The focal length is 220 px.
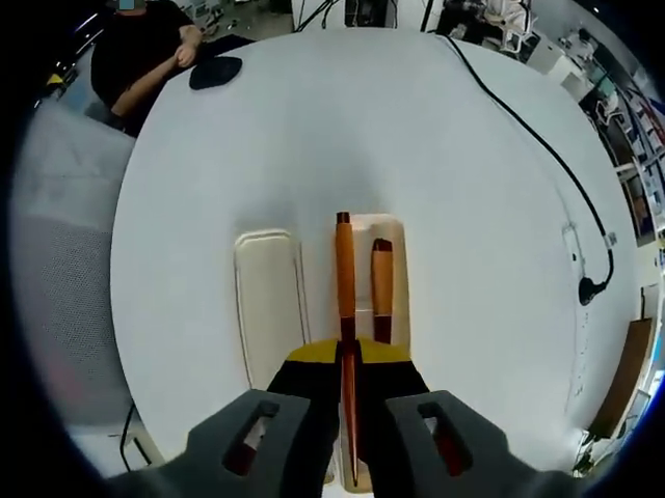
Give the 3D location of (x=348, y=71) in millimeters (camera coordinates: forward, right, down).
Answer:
(223, 7, -226)

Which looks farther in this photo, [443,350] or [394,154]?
[394,154]

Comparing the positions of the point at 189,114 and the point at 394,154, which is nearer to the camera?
the point at 394,154

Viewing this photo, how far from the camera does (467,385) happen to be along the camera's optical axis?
5.42 inches

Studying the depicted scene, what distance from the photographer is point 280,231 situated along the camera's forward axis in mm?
169

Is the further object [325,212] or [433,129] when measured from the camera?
[433,129]

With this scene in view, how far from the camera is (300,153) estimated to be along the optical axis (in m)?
0.188

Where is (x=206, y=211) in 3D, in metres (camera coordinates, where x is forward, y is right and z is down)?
(0.175, -0.128, -0.030)

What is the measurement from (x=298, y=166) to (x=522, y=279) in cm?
23.9

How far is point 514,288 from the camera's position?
0.516 ft

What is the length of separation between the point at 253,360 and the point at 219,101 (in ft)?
1.003

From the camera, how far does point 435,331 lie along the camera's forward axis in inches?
5.94

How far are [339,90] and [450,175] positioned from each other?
0.158m

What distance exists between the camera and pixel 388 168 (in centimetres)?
18.4

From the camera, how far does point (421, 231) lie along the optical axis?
0.170 metres

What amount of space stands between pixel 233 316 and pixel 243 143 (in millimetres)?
167

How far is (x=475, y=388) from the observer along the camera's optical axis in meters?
0.136
